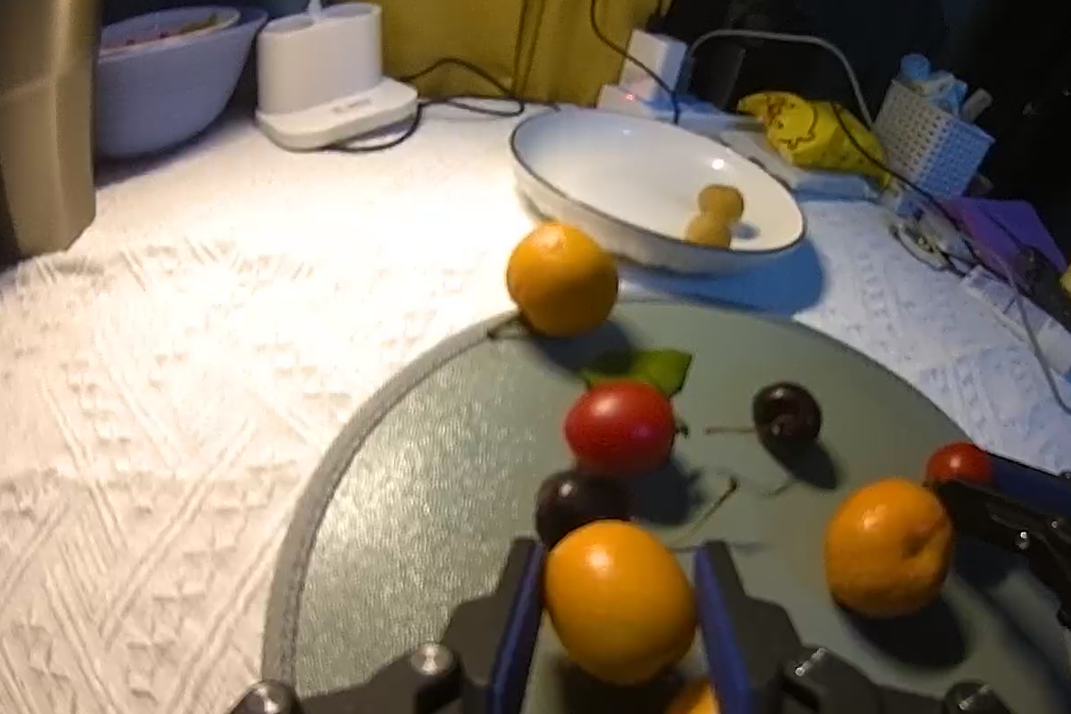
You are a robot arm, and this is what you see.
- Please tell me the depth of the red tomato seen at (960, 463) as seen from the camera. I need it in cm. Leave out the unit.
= 17.9
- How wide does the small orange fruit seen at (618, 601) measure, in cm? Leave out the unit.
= 3.0
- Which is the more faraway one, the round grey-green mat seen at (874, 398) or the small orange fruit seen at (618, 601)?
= round grey-green mat
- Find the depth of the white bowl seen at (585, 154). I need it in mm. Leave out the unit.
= 327
